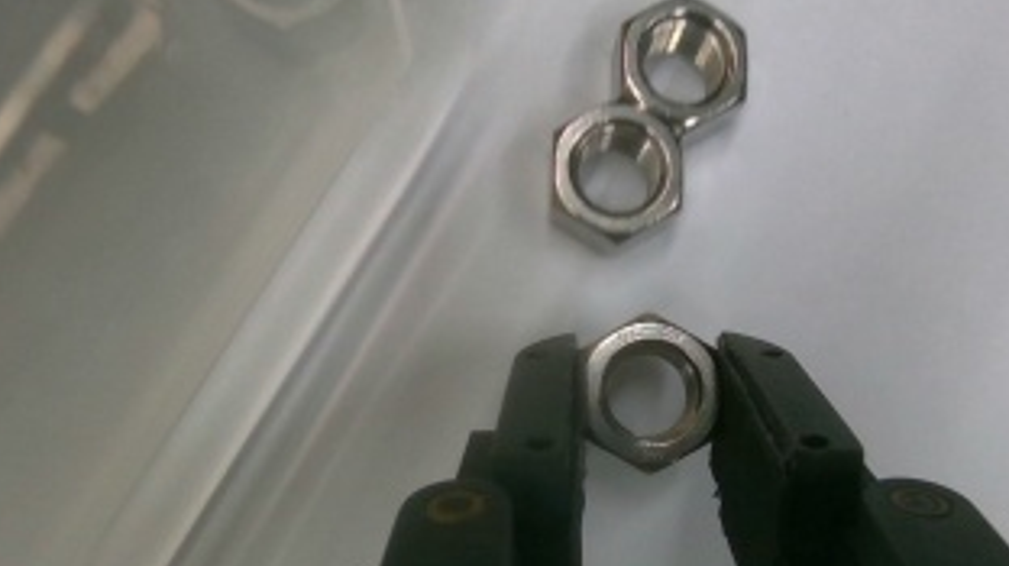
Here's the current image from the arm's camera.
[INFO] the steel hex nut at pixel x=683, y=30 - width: 2cm.
